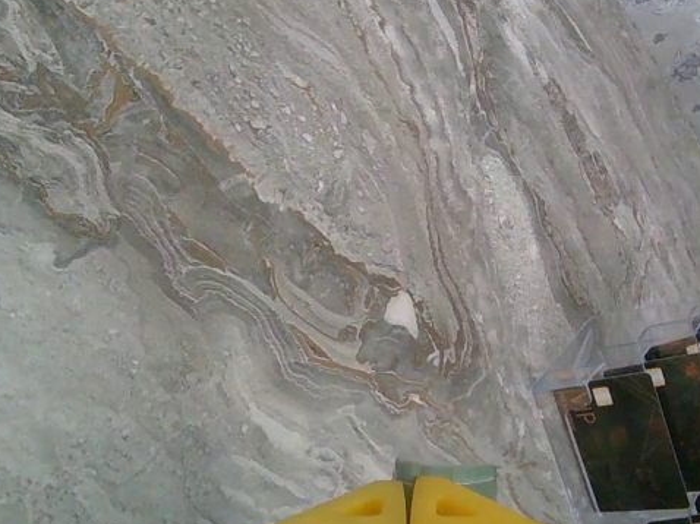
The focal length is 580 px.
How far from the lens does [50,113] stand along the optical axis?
166 millimetres

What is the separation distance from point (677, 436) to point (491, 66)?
239 mm

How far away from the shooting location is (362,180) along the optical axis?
247mm

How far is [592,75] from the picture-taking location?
17.86 inches

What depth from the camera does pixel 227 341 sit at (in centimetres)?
18.8

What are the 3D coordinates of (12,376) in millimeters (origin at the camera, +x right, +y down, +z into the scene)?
(-83, 29, 147)

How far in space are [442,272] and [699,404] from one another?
0.547ft

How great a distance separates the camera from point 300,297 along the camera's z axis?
212mm

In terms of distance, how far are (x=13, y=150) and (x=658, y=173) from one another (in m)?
0.536

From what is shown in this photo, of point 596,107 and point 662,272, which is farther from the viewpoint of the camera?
point 662,272

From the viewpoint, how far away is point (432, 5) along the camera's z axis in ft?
1.018

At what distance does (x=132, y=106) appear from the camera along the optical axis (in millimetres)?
183

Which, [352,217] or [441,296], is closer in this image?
[352,217]

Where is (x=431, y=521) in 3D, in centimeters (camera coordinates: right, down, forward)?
(1.0, 3.4, 7.2)

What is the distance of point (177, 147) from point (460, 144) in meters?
0.162

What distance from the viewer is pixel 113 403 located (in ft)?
0.528

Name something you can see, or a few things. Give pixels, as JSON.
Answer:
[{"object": "card holder", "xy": [445, 469]}]
